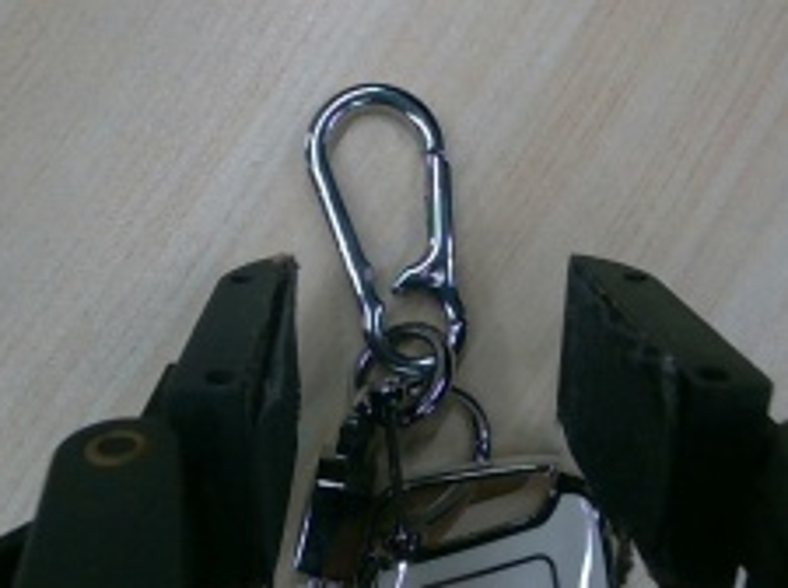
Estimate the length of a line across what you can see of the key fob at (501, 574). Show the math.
Real size ≈ 3.4 cm
Endpoints: (369, 574), (618, 574)
Size in pixels = 618 - 369 = 249 px
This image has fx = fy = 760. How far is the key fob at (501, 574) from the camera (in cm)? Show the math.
Depth = focal length × real size / size in pixels = 760 × 3.4 / 249 = 10.4 cm
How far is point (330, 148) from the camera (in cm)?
12.4
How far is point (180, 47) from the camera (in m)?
0.12
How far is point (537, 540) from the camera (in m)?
0.10
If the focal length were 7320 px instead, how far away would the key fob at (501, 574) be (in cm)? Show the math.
Depth = focal length × real size / size in pixels = 7320 × 3.4 / 249 = 100.0 cm
